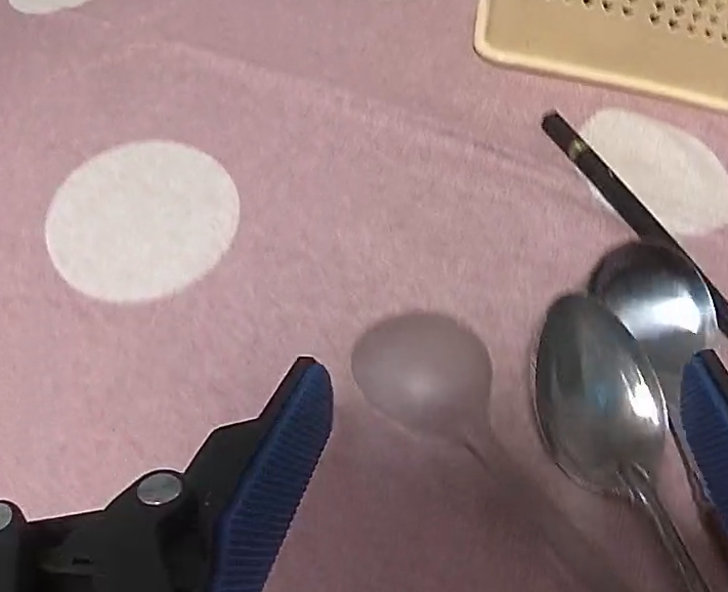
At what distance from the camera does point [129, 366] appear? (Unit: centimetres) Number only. 17
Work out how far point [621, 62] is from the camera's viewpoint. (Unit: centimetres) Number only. 25
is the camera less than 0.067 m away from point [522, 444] No
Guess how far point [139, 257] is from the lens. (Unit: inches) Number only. 7
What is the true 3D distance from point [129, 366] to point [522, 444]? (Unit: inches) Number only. 4
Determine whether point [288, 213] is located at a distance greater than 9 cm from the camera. Yes
